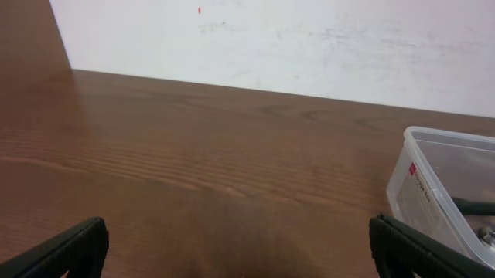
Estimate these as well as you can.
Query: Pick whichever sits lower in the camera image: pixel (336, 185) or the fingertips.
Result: the fingertips
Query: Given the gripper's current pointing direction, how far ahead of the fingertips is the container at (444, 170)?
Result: 20.4 cm
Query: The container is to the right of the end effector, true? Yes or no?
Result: yes
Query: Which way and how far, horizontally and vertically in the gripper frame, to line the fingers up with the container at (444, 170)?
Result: right 25.5 cm, down 10.7 cm
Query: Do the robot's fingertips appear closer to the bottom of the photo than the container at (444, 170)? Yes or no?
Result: yes
